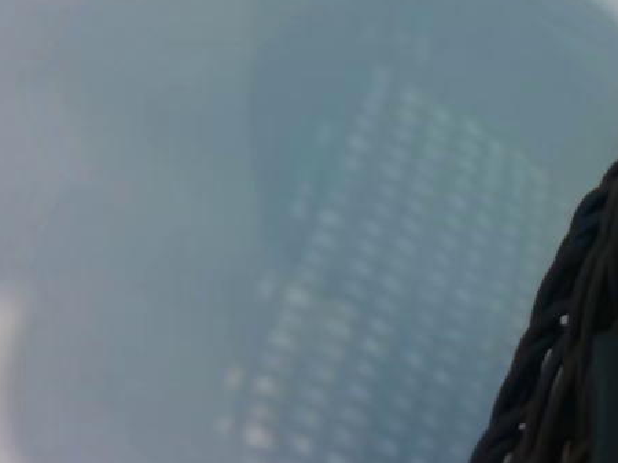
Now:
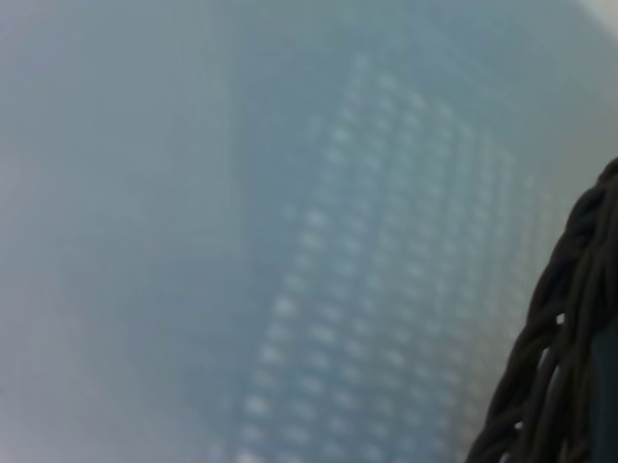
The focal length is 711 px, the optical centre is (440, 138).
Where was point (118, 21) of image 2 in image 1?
[251, 2]
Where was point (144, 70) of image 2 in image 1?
[272, 37]
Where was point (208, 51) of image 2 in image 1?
[316, 21]
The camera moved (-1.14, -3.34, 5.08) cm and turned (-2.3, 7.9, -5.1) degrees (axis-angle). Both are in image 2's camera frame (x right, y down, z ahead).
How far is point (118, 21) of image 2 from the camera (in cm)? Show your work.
Match in image 1: (251, 2)
Lens distortion: small
Corrected for the turn = (251, 2) rotated by (2.3, -7.9, 5.1) degrees = (154, -57)
Parallax in y = -57 - 21 = -78 px
Pixels from centre = -57 - 138 = -195 px
Depth = (focal length * move down - pixels from centre * move ahead) / parallax = (711 * (-3.34) - (-195) * 5.08) / (-78) = (-2374.74 - (-990.6)) / (-78) = -1384.14 / (-78) = 17.7 cm
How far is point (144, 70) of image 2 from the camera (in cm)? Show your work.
Match in image 1: (272, 37)
Lens distortion: small
Corrected for the turn = (272, 37) rotated by (2.3, -7.9, 5.1) degrees = (174, -17)
Parallax in y = -17 - 70 = -87 px
Pixels from centre = -17 - 138 = -155 px
Depth = (focal length * move down - pixels from centre * move ahead) / parallax = (711 * (-3.34) - (-155) * 5.08) / (-87) = (-2374.74 - (-787.4)) / (-87) = -1587.34 / (-87) = 18.2 cm
